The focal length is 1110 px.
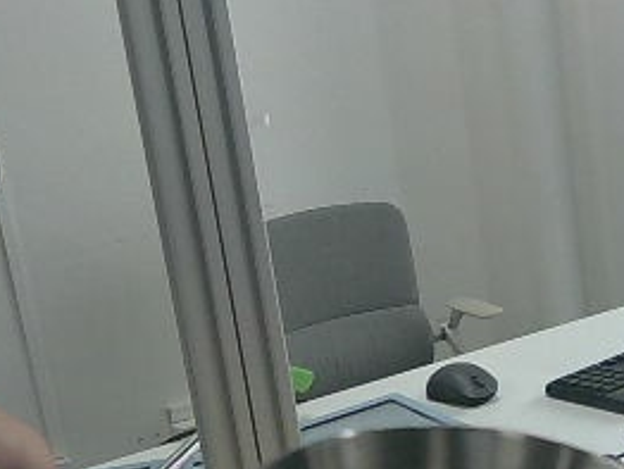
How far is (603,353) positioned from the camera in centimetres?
149.1

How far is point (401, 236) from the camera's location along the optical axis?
2.51 metres

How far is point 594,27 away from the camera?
8.620 feet

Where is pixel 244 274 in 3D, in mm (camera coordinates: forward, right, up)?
(695, -42, -26)

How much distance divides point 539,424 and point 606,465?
1.10 meters

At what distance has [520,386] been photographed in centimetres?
141.8

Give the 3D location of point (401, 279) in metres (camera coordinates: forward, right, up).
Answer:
(2.510, 0.203, -0.103)

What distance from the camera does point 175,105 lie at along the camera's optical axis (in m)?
0.67

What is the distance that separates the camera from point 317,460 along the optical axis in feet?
0.71

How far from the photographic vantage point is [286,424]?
2.332ft

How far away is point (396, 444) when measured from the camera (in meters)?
0.22

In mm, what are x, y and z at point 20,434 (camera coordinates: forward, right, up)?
(1493, -393, -270)

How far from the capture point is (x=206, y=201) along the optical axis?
2.241ft
